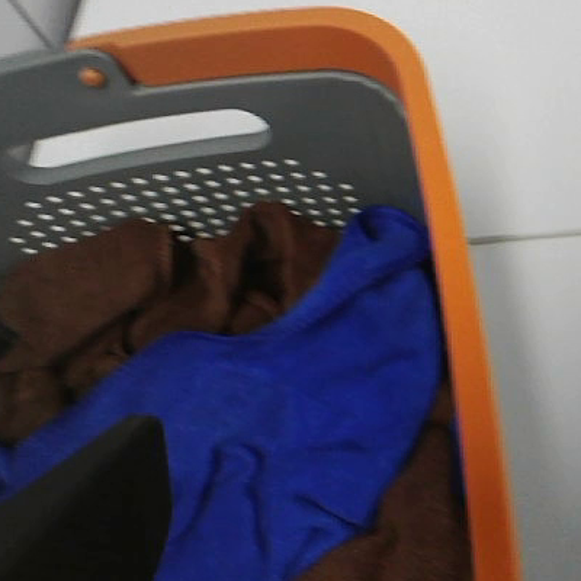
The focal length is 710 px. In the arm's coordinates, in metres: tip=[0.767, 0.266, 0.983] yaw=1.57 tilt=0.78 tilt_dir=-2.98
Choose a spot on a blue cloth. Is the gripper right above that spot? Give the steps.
Blue cloth: pixel (292, 417)
Where the gripper would land: (456, 533)
Gap right in the image ≈ -0.078 m
Gap up in the image ≈ 0.054 m
Image right, in the arm's axes = (cos(yaw), sin(yaw)) = (cos(1.57), sin(1.57)) = (0.001, 1.000)
Image up, in the arm's axes = (-sin(yaw), cos(yaw)) = (-1.000, 0.001)
Move = gap right × image right + gap up × image up = -0.078 × (0.001, 1.000) + 0.054 × (-1.000, 0.001) = (-0.054, -0.078) m
New position = tip + move = (0.767, 0.266) + (-0.054, -0.078) = (0.713, 0.188) m
Length of the move = √((-0.054)² + (-0.078)²) = 0.095 m
Lined up (within 0.02 m)? 0.095 ≥ 0.02, so no
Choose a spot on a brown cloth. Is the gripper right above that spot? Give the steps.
Brown cloth: pixel (96, 299)
Where the gripper would land: (456, 533)
Gap right in the image ≈ -0.171 m
Gap up in the image ≈ 0.108 m
Image right, in the arm's axes = (cos(yaw), sin(yaw)) = (cos(1.57), sin(1.57)) = (0.001, 1.000)
Image up, in the arm's axes = (-sin(yaw), cos(yaw)) = (-1.000, 0.001)
Move = gap right × image right + gap up × image up = -0.171 × (0.001, 1.000) + 0.108 × (-1.000, 0.001) = (-0.108, -0.171) m
New position = tip + move = (0.767, 0.266) + (-0.108, -0.171) = (0.659, 0.095) m
Length of the move = √((-0.108)² + (-0.171)²) = 0.202 m
Lined up (within 0.02 m)? 0.202 ≥ 0.02, so no
